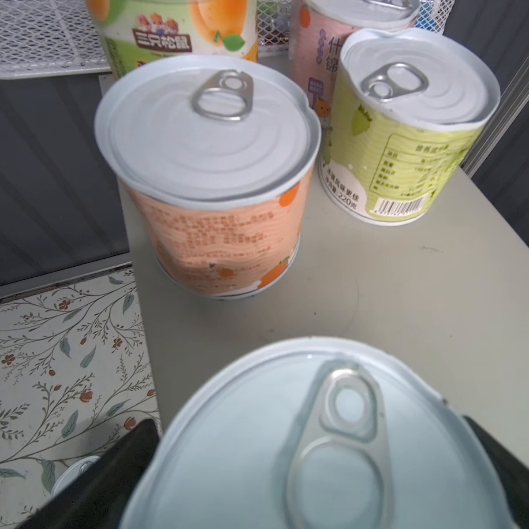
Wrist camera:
gripper tip distance to the pale-lidded can at (293,462) ... 0.036 metres.
